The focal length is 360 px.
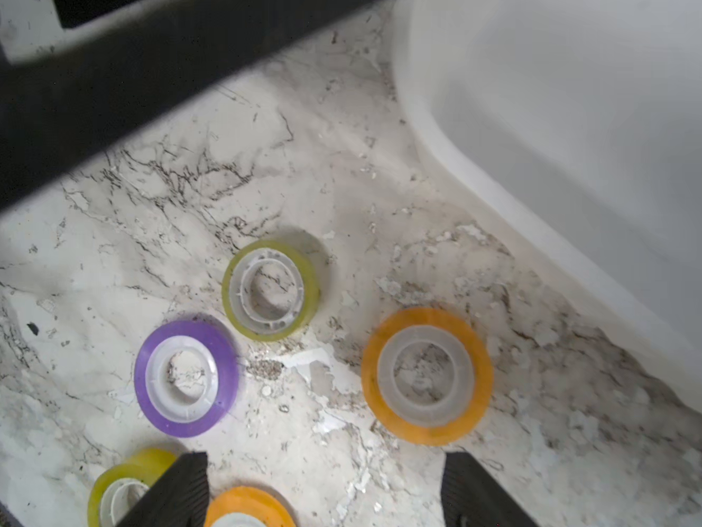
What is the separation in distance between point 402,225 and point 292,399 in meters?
0.092

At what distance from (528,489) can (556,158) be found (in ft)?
0.424

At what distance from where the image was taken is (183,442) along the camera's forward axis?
17.1 centimetres

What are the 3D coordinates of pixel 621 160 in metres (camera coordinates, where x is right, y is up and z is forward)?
(0.107, 0.038, 0.156)

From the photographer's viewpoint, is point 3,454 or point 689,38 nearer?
point 689,38

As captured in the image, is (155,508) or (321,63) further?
(321,63)

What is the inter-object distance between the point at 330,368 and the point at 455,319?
2.36 inches

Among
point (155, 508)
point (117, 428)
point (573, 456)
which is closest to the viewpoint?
point (155, 508)

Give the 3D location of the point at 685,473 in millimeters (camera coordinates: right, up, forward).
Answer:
(129, -77, 150)

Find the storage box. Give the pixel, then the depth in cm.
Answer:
[628,124], 15.6 cm

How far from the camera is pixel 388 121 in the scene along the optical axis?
0.560ft

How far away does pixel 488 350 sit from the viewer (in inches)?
6.33

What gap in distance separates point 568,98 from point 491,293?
0.081m

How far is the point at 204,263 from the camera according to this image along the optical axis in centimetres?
17.5

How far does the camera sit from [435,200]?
0.166m

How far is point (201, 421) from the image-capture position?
16.2cm

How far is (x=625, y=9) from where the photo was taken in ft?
0.522

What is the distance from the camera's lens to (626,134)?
0.156 m
